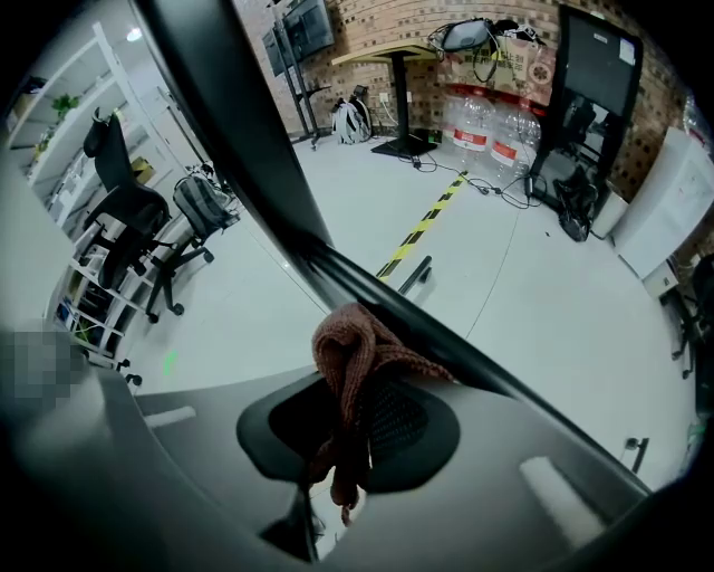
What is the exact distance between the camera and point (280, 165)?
87 mm

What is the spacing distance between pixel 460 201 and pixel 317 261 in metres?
0.84

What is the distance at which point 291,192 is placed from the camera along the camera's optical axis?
3.91 inches

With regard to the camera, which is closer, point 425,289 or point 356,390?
point 356,390

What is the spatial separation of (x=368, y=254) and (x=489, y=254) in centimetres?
44.1

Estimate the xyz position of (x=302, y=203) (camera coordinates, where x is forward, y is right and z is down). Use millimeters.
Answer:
(107, -32, -56)

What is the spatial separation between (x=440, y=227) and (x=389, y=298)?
64.3cm

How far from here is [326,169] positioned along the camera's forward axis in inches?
43.44

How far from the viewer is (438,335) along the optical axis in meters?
0.09

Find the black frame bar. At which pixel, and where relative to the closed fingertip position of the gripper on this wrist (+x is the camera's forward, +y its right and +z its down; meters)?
[279, 212], offset (-0.007, -0.038, -0.100)

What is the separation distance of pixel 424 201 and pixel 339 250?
464 mm

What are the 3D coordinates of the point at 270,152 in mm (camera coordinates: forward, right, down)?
(77, -46, -77)

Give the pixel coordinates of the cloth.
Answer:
(350, 368)

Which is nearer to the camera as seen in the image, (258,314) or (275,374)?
(275,374)

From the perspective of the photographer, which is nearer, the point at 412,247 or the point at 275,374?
the point at 275,374

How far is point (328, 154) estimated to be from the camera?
4.211 ft

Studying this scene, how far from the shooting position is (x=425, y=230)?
1.986 ft

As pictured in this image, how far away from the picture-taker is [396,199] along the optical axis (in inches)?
29.23

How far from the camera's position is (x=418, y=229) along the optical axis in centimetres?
61.7
